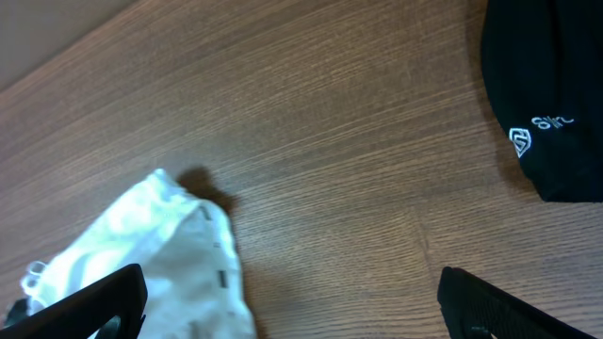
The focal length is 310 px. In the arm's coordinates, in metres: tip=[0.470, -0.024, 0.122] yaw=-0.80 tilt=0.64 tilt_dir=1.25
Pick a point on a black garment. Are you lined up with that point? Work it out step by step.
Black garment: at (543, 33)
Where the gripper would land, going straight down: (358, 239)
Gap right in the picture ≈ 0.114 m
Gap up in the picture ≈ 0.128 m
Picture right, in the arm's axes = (cos(yaw), sin(yaw)) = (cos(-0.80), sin(-0.80)) = (0.697, -0.717)
Picture up, in the arm's axes = (-sin(yaw), cos(yaw)) = (0.717, 0.697)
Move = gap right * picture right + gap up * picture up = 0.114 * (0.697, -0.717) + 0.128 * (0.717, 0.697) = (0.171, 0.007) m
Target = tip + move = (0.470, -0.024) + (0.171, 0.007) = (0.641, -0.017) m
Length of the move = sqrt(0.171^2 + 0.007^2) = 0.171 m
Lined up (within 0.02 m)? 0.171 >= 0.02, so no
